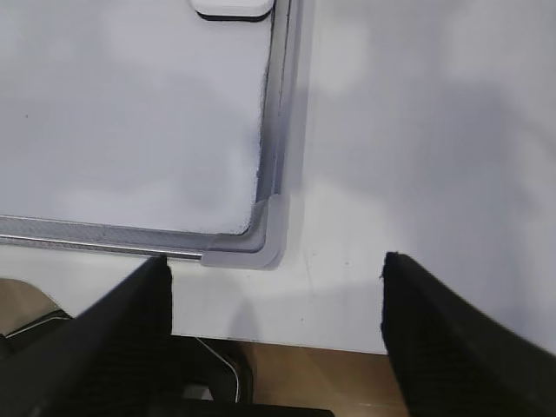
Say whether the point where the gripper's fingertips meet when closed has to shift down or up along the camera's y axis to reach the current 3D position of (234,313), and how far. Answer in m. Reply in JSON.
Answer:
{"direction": "down", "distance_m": 0.050}

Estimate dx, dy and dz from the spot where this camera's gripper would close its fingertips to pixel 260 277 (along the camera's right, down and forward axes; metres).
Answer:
(-0.012, 0.029, 0.153)

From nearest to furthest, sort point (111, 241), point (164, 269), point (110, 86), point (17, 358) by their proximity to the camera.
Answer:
1. point (17, 358)
2. point (164, 269)
3. point (111, 241)
4. point (110, 86)

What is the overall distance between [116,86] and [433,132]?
0.222 meters

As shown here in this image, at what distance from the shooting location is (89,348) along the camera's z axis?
0.075 metres

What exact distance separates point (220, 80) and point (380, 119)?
0.115 meters

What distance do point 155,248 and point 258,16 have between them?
0.564 feet

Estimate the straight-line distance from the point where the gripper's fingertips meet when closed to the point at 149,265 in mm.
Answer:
35

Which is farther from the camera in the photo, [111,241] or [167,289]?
[111,241]

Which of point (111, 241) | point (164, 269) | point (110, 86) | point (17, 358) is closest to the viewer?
point (17, 358)

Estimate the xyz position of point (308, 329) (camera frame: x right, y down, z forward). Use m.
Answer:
(0.018, 0.085, 0.266)

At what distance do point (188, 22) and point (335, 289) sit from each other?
0.214 metres

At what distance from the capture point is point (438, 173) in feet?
0.958

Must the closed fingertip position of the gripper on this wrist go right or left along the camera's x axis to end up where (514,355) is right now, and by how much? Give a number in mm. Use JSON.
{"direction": "right", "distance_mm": 40}

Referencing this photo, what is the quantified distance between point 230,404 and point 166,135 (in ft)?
0.574

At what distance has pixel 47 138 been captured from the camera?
285mm

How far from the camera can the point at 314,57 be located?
312mm

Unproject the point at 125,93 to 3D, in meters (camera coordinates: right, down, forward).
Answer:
(-0.106, -0.068, 0.295)

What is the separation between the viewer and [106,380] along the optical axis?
3.10 inches

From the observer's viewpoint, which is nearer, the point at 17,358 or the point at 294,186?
the point at 17,358

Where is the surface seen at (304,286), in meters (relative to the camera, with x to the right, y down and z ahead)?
(0.016, 0.060, 0.273)

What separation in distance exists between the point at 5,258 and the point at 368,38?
286 mm

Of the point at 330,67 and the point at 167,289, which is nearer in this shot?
the point at 167,289

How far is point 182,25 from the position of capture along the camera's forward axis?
30.7 cm

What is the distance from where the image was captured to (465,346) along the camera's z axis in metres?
0.076

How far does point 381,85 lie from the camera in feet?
1.010

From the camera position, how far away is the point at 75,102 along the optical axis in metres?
0.293
